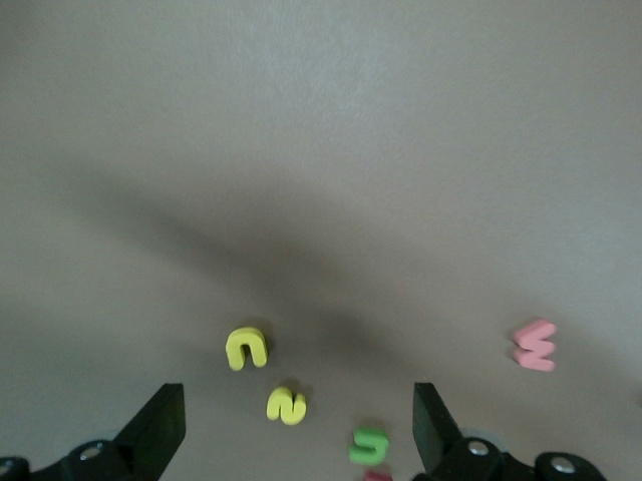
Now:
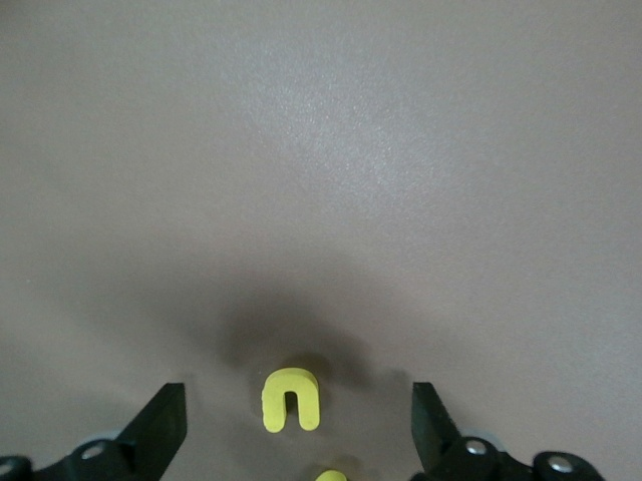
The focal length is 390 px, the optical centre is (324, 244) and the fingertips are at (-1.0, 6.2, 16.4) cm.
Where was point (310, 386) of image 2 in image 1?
[258, 340]
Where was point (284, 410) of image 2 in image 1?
[242, 356]
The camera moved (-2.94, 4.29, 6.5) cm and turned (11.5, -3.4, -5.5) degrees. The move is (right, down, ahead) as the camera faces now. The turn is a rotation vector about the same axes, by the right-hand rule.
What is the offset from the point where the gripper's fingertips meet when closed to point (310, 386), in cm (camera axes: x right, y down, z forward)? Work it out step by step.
In image 1: (258, 340)
Lens distortion: small
Without the rotation = (258, 340) rotated by (-11.5, 3.4, 5.5) degrees = (264, 421)
Parallax in x = 264 - 310 = -46 px
Pixels from centre = 264 - 324 = -60 px
Depth = (focal length * move right - pixels from centre * move ahead) / parallax = (390 * (-2.94) - (-60) * 6.5) / (-46) = (-1146.6 - (-390)) / (-46) = -756.6 / (-46) = 16.4 cm
Right of the camera = (x - centre x) * depth / focal length = (310 - 324) * 16.4 / 390 = -0.6 cm
Down from the camera = (y - centre y) * depth / focal length = (386 - 244) * 16.4 / 390 = 6.0 cm
From the fingertips = (right, down, depth) - fingertips = (-0.6, 6.0, 16.4) - (-1.0, 6.2, 16.4) = (0.4, -0.2, 0.0) cm
Would closing now pinch that exact spot? yes
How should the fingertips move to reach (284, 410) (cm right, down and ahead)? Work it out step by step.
In image 1: (242, 356)
Lens distortion: small
Without the rotation = (242, 356) rotated by (-11.5, 3.4, 5.5) degrees = (245, 437)
Parallax in x = 245 - 284 = -39 px
Pixels from centre = 245 - 324 = -79 px
Depth = (focal length * move right - pixels from centre * move ahead) / parallax = (390 * (-2.94) - (-79) * 6.5) / (-39) = (-1146.6 - (-513.5)) / (-39) = -633.1 / (-39) = 16.2 cm
Right of the camera = (x - centre x) * depth / focal length = (284 - 324) * 16.2 / 390 = -1.7 cm
Down from the camera = (y - centre y) * depth / focal length = (410 - 244) * 16.2 / 390 = 6.9 cm
From the fingertips = (right, down, depth) - fingertips = (-1.7, 6.9, 16.2) - (-1.0, 6.2, 16.4) = (-0.7, 0.7, -0.2) cm
Would closing now pinch that exact spot? yes
